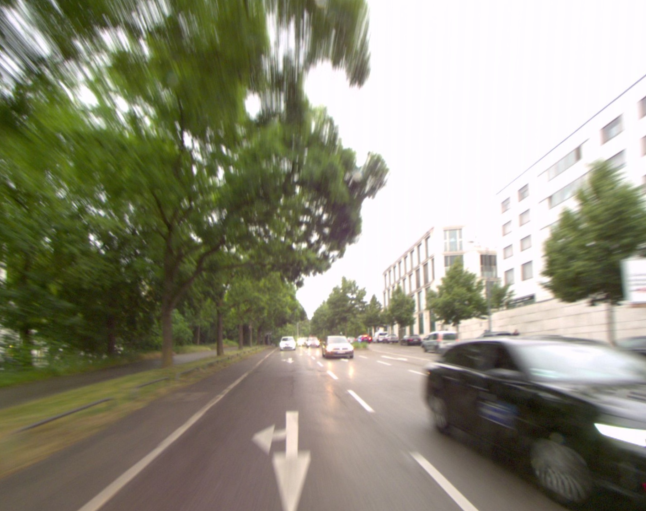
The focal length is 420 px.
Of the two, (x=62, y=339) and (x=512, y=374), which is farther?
(x=62, y=339)

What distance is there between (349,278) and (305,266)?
1100 inches

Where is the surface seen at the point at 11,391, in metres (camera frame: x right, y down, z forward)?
(-9.38, 4.00, 11.45)

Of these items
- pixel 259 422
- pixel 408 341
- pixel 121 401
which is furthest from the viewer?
pixel 408 341

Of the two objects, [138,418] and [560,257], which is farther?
[560,257]

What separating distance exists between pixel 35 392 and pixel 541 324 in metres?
37.6

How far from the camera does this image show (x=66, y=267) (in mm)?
18633

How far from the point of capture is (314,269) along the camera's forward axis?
20646mm

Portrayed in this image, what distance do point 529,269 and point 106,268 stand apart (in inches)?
1759

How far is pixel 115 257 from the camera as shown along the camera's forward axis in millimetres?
22656

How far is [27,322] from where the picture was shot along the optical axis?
18162mm

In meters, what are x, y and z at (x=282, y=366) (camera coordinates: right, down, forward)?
(-2.17, 5.75, 20.99)

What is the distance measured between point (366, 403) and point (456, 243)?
6653 centimetres

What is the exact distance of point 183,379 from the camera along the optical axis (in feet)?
42.9

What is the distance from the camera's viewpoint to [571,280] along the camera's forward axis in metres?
21.7

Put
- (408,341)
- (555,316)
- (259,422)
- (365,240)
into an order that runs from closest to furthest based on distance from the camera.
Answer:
(259,422) < (365,240) < (555,316) < (408,341)

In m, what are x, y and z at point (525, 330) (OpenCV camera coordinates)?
(18.76, 7.15, 39.31)

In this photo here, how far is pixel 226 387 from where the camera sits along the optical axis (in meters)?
12.4

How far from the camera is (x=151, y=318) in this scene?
85.2 ft

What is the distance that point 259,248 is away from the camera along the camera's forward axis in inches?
762

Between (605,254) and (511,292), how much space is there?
26.3m

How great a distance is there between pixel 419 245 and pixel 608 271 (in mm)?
53212

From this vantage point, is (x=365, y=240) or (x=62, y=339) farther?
(x=62, y=339)
